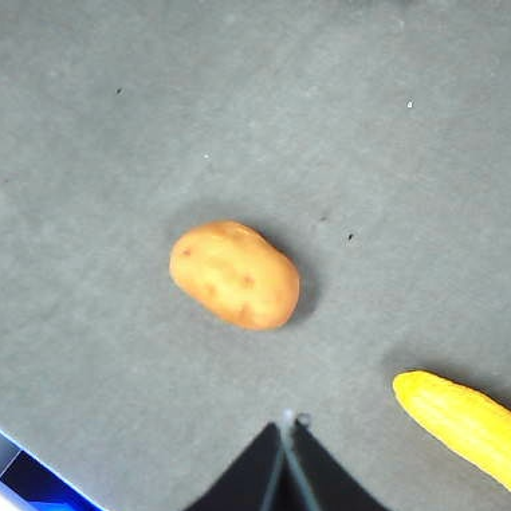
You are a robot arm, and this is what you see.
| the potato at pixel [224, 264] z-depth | 38.5 cm |
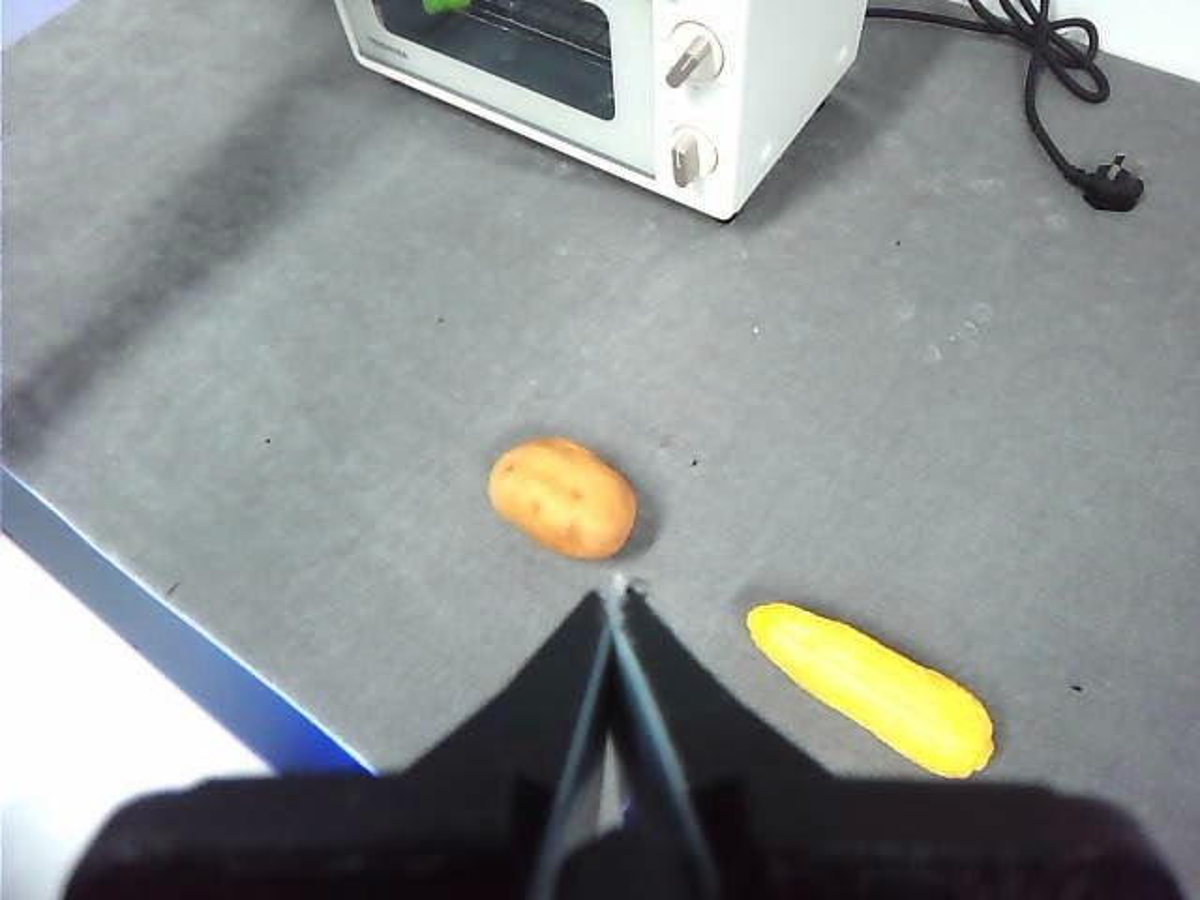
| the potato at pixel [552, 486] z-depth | 47.9 cm |
